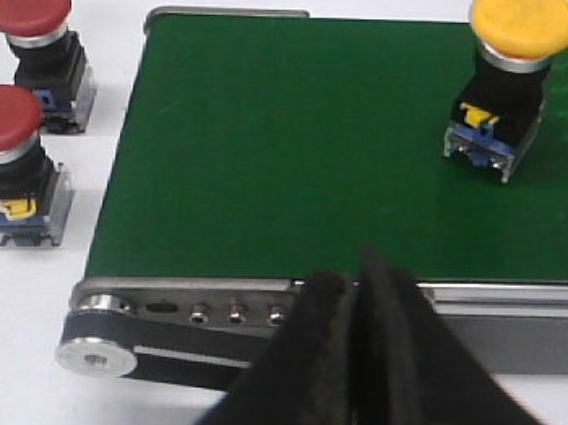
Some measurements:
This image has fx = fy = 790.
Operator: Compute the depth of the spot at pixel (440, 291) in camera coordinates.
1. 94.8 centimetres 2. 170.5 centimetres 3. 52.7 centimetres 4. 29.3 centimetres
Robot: 4
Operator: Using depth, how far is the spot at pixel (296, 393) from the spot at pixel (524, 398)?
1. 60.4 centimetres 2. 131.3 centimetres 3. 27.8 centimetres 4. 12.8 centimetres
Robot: 3
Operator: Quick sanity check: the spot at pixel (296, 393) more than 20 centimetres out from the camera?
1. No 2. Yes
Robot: 1
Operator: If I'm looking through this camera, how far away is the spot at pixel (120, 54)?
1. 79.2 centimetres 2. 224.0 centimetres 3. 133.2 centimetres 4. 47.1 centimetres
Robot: 4
